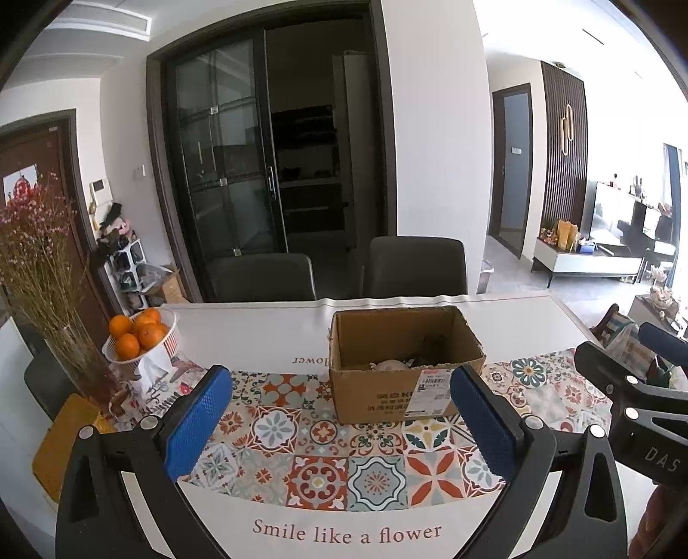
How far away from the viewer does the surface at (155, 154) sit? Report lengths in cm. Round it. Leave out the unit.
128

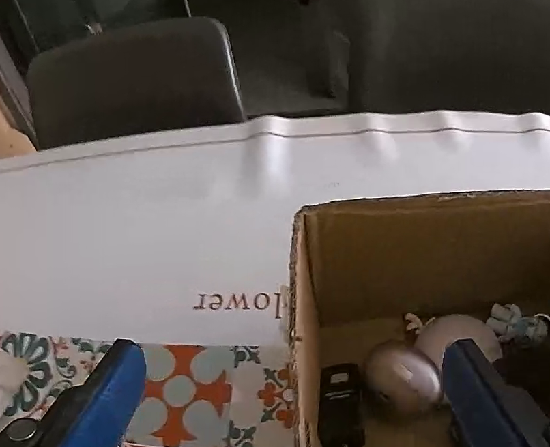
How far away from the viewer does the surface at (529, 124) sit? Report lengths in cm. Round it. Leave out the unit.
46

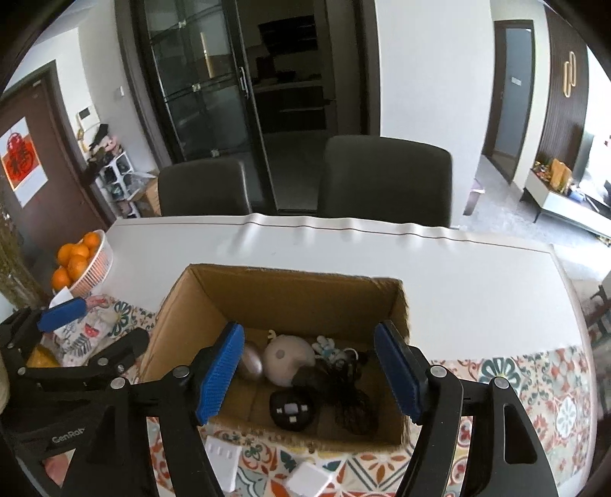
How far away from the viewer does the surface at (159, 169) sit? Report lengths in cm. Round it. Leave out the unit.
145

